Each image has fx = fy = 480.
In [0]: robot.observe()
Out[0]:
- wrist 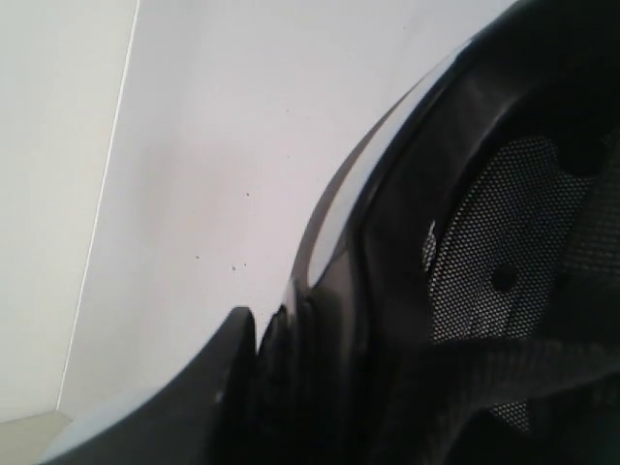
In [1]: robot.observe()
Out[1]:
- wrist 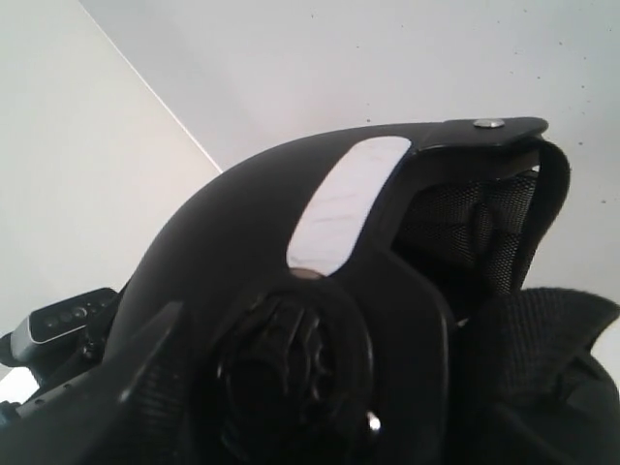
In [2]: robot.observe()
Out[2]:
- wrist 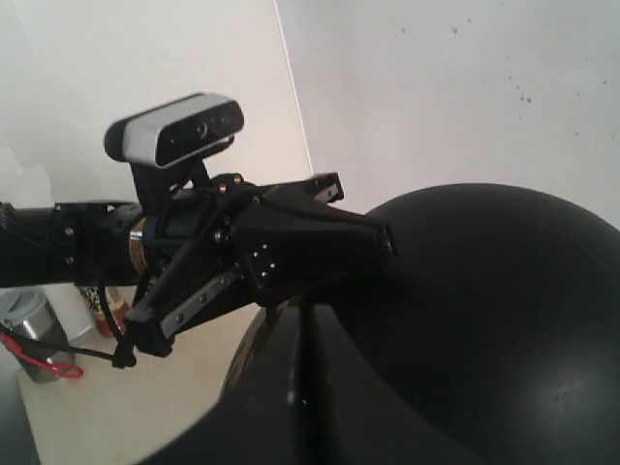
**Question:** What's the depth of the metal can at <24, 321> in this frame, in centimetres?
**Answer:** About 83.9 cm

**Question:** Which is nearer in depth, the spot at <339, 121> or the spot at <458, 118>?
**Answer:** The spot at <458, 118>

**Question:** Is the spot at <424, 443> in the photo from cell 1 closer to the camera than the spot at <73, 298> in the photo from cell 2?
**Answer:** Yes

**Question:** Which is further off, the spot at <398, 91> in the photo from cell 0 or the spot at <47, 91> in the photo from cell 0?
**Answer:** The spot at <47, 91> in the photo from cell 0

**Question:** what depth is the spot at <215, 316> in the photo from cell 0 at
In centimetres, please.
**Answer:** About 90.5 cm

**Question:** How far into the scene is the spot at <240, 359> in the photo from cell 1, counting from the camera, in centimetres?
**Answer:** About 8.3 cm

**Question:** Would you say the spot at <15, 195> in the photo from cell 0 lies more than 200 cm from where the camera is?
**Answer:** No

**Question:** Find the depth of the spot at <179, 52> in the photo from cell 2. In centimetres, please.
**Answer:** About 92.0 cm

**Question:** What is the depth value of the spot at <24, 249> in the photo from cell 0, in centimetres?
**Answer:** About 101.2 cm

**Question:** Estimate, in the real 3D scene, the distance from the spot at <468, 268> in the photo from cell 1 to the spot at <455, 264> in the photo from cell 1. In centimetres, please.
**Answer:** About 0.5 cm

